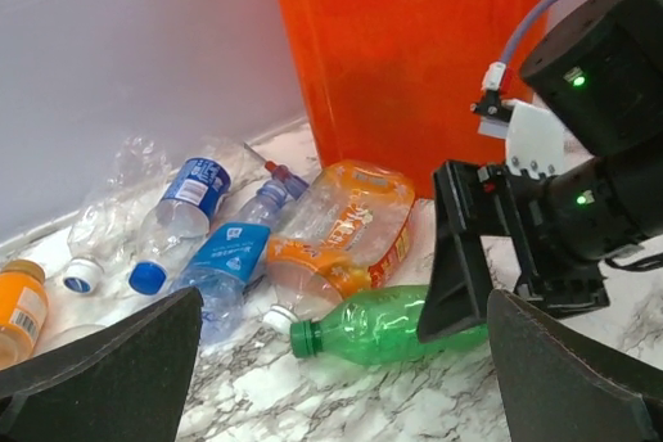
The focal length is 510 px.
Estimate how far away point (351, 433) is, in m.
0.38
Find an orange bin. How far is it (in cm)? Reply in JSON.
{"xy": [401, 12], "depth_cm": 42.9}
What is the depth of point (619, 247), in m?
0.28
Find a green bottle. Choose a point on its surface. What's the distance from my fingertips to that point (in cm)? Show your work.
Where the fingertips would meet: at (343, 301), depth: about 14.9 cm
Green bottle: at (369, 330), depth: about 39.3 cm
Forward = object depth - fingertip depth = 39.3 - 14.9 = 24.4 cm
Right of the fingertips: about 0.9 cm
Down from the fingertips: about 5.4 cm
Straight-line distance = sqrt(forward^2 + right^2 + down^2) = sqrt(24.4^2 + 0.9^2 + 5.4^2) = 25.0 cm
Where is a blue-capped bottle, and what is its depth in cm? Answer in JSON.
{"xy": [175, 228], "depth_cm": 52.8}
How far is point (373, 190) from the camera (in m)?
0.50
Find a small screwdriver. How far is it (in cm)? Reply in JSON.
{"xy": [278, 174], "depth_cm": 61.1}
